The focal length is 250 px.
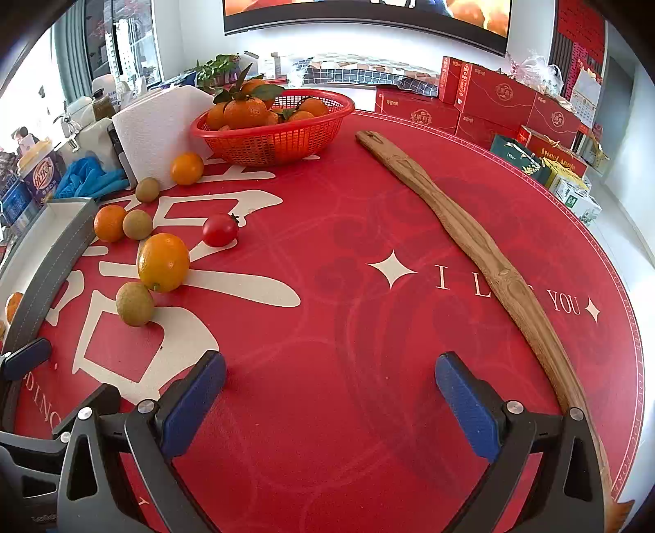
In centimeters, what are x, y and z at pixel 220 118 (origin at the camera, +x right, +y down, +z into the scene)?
(-11.1, -16.3, 20.1)

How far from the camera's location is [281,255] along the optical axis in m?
0.15

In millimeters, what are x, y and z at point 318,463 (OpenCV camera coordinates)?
(-5, 76, 85)

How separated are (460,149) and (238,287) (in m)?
0.31

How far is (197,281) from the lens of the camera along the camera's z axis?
0.14 m

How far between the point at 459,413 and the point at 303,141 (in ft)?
0.71

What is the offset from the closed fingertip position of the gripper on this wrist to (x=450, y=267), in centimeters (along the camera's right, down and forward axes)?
(7.5, -4.4, 1.7)

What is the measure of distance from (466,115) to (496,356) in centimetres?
129.9

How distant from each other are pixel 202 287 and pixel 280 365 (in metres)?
0.07

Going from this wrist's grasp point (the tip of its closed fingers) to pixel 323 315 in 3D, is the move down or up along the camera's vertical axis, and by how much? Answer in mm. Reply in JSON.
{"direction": "up", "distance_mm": 18}

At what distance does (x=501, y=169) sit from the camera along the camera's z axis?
244 mm

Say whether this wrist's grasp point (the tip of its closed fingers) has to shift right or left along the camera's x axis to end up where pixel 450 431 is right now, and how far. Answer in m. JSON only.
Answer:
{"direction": "right", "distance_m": 0.054}

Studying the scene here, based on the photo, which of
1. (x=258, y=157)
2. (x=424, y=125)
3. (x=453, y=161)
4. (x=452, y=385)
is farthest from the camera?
(x=424, y=125)

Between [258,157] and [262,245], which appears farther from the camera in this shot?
[258,157]

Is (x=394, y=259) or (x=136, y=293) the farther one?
(x=394, y=259)

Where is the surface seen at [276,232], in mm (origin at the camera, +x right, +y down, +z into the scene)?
(-35, -31, 163)

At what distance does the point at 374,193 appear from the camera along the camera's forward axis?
0.626 ft

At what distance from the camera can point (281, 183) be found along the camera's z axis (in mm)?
199

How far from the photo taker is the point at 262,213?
17.6 cm

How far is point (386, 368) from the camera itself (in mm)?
111

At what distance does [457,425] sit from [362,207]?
0.501 feet

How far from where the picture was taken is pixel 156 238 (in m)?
0.12

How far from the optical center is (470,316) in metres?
0.13

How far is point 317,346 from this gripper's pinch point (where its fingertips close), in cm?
1.5

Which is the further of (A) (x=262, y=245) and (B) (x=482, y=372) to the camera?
(A) (x=262, y=245)

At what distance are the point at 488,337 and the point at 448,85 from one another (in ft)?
4.69

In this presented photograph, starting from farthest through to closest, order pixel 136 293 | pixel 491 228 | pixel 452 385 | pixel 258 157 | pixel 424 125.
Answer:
pixel 424 125, pixel 258 157, pixel 491 228, pixel 136 293, pixel 452 385
